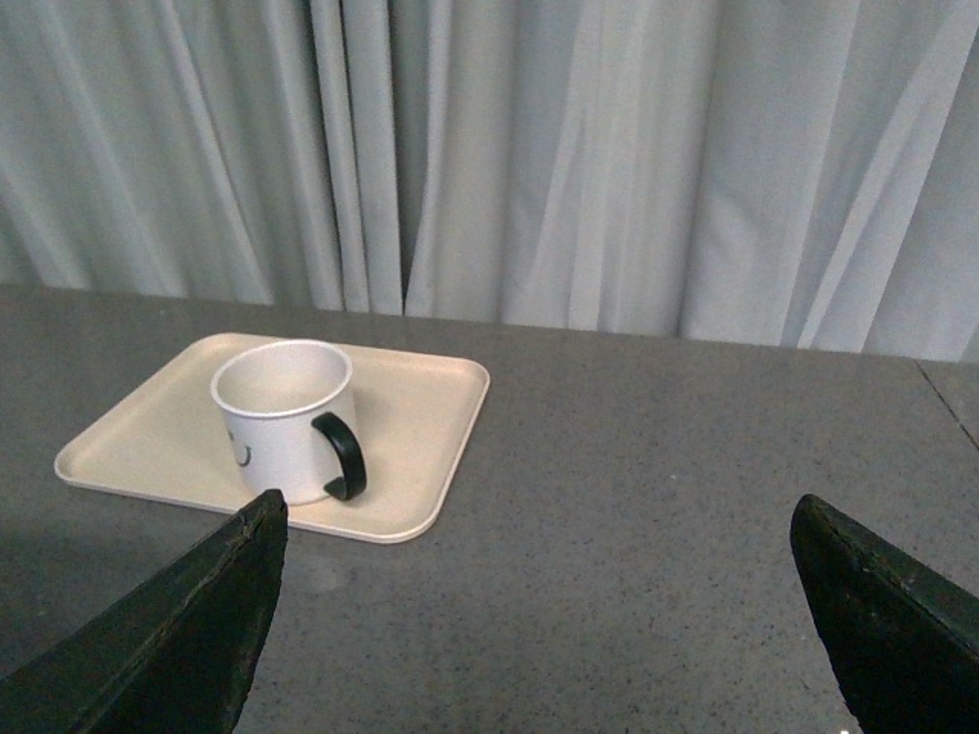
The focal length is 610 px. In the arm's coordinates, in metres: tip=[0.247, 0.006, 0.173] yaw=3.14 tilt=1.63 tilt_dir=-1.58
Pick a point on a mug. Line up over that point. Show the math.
Mug: at (283, 396)
Spot straight below the gripper: below the picture
Gap right in the picture ~ -0.168 m
Gap up in the picture ~ 0.325 m
Picture right, in the arm's axes = (cos(yaw), sin(yaw)) = (cos(3.14), sin(3.14)) = (-1.000, 0.002)
Picture up, in the arm's axes = (-sin(yaw), cos(yaw)) = (-0.002, -1.000)
Move = gap right * picture right + gap up * picture up = -0.168 * (-1.000, 0.002) + 0.325 * (-0.002, -1.000) = (0.167, -0.325) m
Target = tip + move = (0.247, 0.006) + (0.167, -0.325) = (0.414, -0.319) m
Length of the move = sqrt(0.167**2 + (-0.325)**2) = 0.365 m
Already lined up (within 0.02 m)? 0.365 >= 0.02, so no
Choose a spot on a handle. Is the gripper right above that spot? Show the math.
Handle: at (348, 485)
Spot straight below the gripper: below the picture
Gap right in the picture ~ -0.104 m
Gap up in the picture ~ 0.243 m
Picture right, in the arm's axes = (cos(yaw), sin(yaw)) = (cos(3.14), sin(3.14)) = (-1.000, 0.002)
Picture up, in the arm's axes = (-sin(yaw), cos(yaw)) = (-0.002, -1.000)
Move = gap right * picture right + gap up * picture up = -0.104 * (-1.000, 0.002) + 0.243 * (-0.002, -1.000) = (0.104, -0.243) m
Target = tip + move = (0.247, 0.006) + (0.104, -0.243) = (0.351, -0.237) m
Length of the move = sqrt(0.104**2 + (-0.243)**2) = 0.264 m
Lined up (within 0.02 m)? 0.264 >= 0.02, so no
